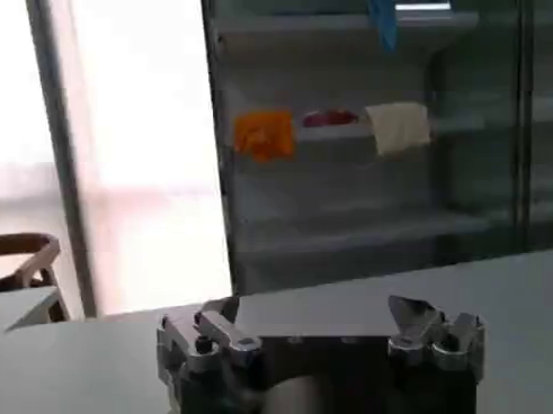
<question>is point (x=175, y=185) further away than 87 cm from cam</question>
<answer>Yes</answer>
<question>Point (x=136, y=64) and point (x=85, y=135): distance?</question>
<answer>About 39 cm</answer>
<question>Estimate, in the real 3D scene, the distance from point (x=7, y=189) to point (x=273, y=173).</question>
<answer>About 120 cm</answer>
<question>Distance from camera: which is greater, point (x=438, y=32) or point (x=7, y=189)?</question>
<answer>Point (x=7, y=189)</answer>
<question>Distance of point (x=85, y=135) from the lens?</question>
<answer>About 168 cm</answer>
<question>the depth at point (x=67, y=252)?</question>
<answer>About 176 cm</answer>
